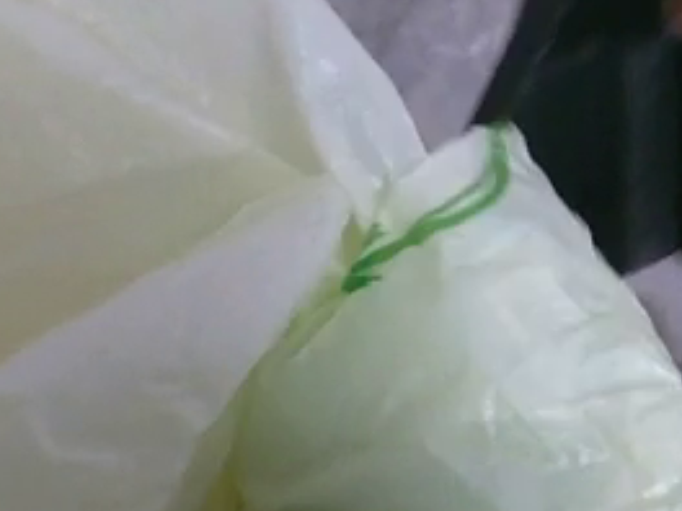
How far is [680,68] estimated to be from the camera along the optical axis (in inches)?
7.89

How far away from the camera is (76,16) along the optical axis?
22.9cm

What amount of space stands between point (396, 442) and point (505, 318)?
0.061 ft

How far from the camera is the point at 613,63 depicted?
0.192 metres

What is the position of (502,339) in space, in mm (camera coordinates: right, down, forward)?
(17, 9, 108)

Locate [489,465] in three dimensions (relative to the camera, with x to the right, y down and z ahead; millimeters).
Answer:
(15, 21, 99)

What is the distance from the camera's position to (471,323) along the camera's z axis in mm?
109

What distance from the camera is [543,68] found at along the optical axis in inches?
7.33

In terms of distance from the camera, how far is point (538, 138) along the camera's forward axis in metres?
0.190

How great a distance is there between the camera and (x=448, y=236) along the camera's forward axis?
0.379 ft

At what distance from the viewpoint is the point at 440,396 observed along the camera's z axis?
0.341 feet

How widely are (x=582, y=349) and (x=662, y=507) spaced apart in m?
0.019

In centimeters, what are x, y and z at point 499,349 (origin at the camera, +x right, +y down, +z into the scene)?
(1.7, 1.0, 10.7)

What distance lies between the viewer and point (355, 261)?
11.9cm
